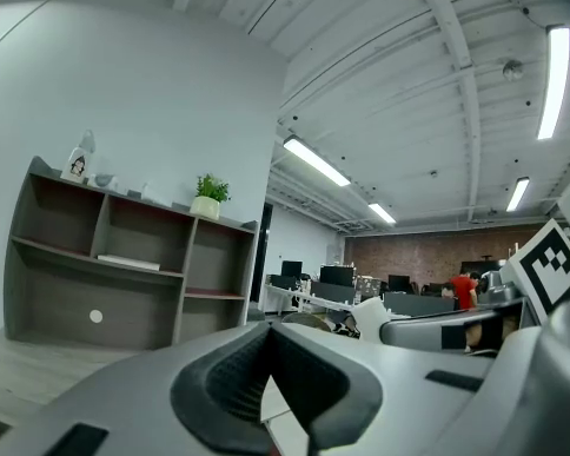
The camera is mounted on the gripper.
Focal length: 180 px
- In the actual world, point (409, 257) is how far from point (339, 220) (metres)?
- The real-world distance between point (409, 257) and point (339, 220) is approximately 2.19 m.
- How far does the camera sit from point (343, 325) (metres)?
- Along the camera's viewing axis, point (343, 325) is 2.92 m out.
- Distance, point (306, 262) to point (292, 170) (metres)?
- The direct distance between point (306, 262) and point (292, 170) works out to 2.64 m.
- Range to point (292, 170) (metres)?
- The distance between the lens and point (292, 170) is 3.02 m.
